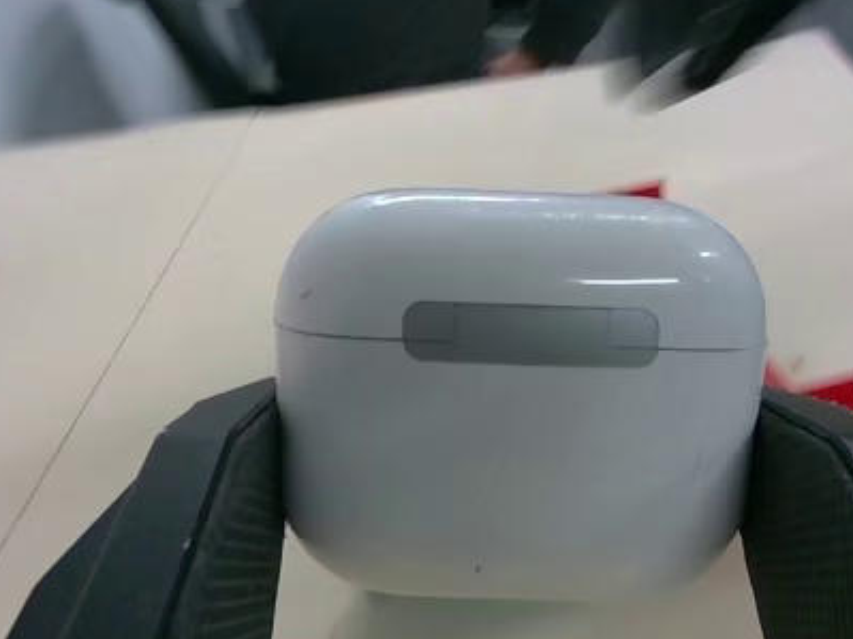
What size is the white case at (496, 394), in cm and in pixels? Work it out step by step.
True size ≈ 5.1 cm
Opposite edges: (278, 394), (757, 394)
Apparent size = 757 - 278 = 479 px
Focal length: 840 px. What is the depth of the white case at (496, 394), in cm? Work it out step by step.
Depth = focal length · true size / apparent size = 840 · 5.1 / 479 = 8.9 cm
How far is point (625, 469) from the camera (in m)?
0.086
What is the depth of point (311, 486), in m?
0.090
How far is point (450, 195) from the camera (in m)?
0.090
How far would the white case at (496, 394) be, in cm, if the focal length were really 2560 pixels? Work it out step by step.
Depth = focal length · true size / apparent size = 2560 · 5.1 / 479 = 27.3 cm
